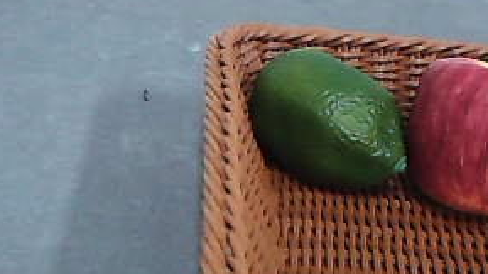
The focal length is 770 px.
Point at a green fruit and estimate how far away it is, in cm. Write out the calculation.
Pixel: (328, 117)
Opposite edges: (254, 86), (405, 162)
Size in pixels = √((405 - 254)² + (162 - 86)²) = 169 px
True size ≈ 8.0 cm
Distance from the camera = focal length × true size / size in pixels = 770 × 8.0 / 169 = 36.4 cm
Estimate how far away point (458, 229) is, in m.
0.357
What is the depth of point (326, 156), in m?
0.353
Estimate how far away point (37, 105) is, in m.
0.443
